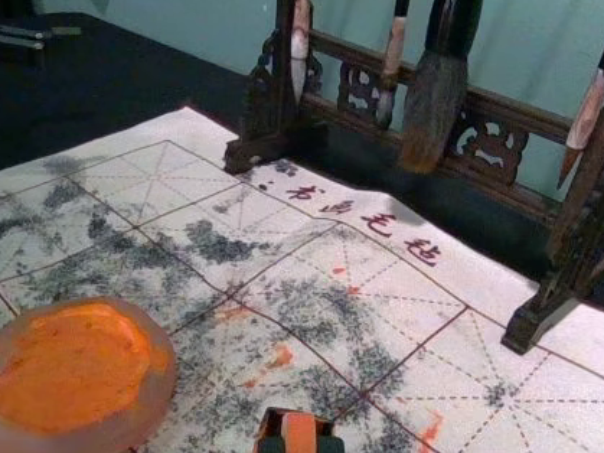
1. the depth at the spot at pixel (x=150, y=129)?
[A] 52 cm [B] 102 cm [C] 26 cm [D] 13 cm
A
2. Would the spot at pixel (x=97, y=381) be more than 50 cm from the camera in this shot?
[A] No [B] Yes
A
3. Would you say the spot at pixel (x=362, y=16) is behind the spot at pixel (x=594, y=238), depth-wise, from the camera's view?
[A] Yes [B] No
A
4. Estimate the distance from the camera to the spot at pixel (x=379, y=449).
[A] 25 cm [B] 14 cm
A
5. How far away from the viewer does the spot at pixel (x=294, y=378) sit?
[A] 13 cm [B] 57 cm [C] 6 cm [D] 27 cm
D
6. i need the depth for the spot at pixel (x=244, y=341)
[A] 58 cm [B] 15 cm [C] 29 cm [D] 115 cm
C
